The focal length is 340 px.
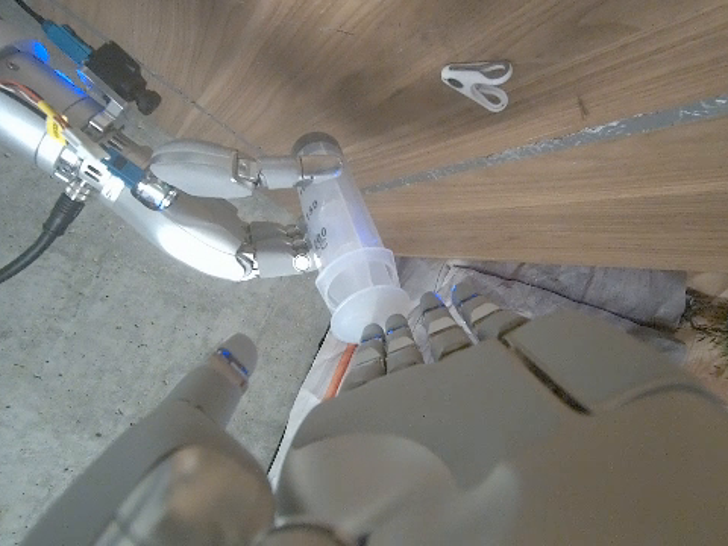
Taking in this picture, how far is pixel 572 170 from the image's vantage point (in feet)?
1.137

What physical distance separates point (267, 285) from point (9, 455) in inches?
21.39

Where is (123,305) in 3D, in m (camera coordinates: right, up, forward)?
(-0.501, -0.064, 0.762)

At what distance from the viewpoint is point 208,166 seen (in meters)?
0.253

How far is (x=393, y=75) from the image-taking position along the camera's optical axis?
0.344 meters

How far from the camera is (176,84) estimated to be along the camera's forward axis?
55.7cm

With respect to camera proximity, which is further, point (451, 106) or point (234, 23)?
point (234, 23)

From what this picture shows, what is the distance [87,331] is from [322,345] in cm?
50.5

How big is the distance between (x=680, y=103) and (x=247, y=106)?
0.512 m

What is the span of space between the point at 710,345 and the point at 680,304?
6.1cm

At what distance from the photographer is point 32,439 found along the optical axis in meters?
0.699

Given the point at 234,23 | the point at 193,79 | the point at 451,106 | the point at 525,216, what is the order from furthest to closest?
the point at 193,79 → the point at 525,216 → the point at 234,23 → the point at 451,106

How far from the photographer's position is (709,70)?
212mm

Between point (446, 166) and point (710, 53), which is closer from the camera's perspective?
point (710, 53)

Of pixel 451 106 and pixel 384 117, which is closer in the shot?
pixel 451 106

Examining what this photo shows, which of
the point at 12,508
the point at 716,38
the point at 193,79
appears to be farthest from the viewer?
the point at 12,508

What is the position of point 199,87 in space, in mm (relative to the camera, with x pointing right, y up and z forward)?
(-241, 253, 534)

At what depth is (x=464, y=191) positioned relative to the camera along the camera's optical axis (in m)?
0.475

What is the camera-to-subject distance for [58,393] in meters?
0.715

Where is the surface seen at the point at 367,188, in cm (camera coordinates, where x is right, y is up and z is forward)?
(1.0, 13.5, 60.0)

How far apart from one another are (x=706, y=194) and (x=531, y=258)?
278mm

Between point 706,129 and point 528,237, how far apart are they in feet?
0.877

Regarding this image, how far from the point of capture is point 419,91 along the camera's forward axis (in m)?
0.346
